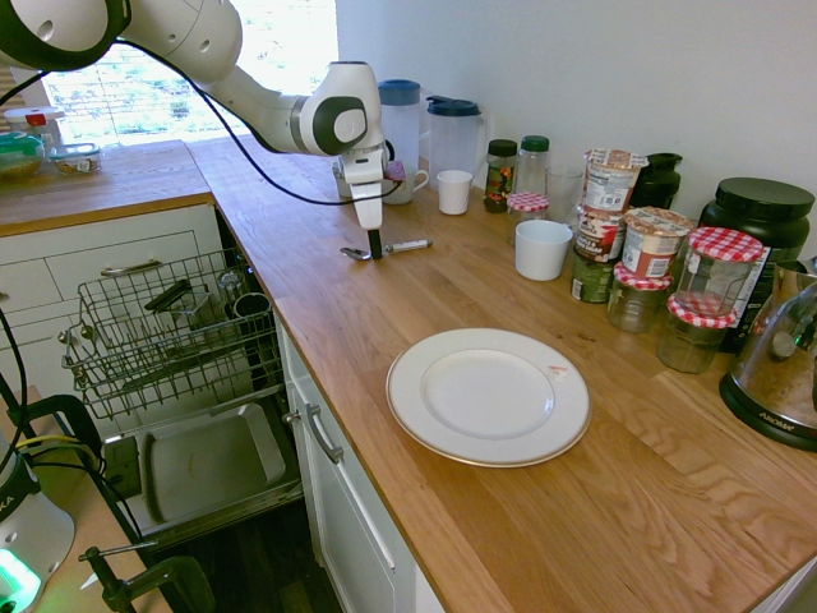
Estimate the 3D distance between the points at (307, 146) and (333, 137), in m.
0.047
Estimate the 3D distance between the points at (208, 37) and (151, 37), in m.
0.057
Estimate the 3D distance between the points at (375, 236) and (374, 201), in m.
0.111
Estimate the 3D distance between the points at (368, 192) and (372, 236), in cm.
12.0
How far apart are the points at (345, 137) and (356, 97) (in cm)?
6.9
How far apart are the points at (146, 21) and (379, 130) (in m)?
0.398
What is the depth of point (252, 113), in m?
0.746
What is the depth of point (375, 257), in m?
0.946
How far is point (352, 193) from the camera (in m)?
0.808
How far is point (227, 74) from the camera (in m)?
0.594
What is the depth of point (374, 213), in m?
0.821
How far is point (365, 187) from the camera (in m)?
0.810
